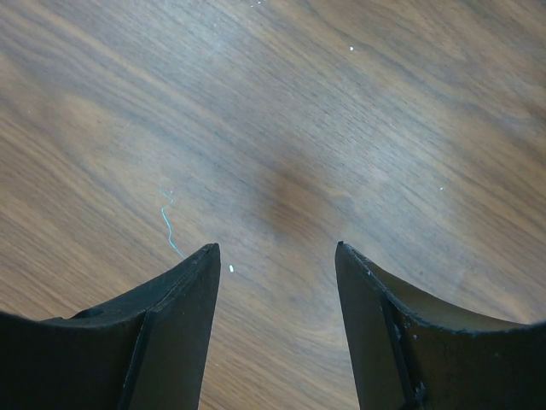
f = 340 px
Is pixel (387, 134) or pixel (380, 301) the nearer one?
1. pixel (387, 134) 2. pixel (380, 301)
2

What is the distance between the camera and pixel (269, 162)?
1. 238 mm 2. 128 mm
1

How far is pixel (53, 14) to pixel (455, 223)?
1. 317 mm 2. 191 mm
1

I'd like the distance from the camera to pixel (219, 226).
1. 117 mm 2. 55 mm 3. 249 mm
3

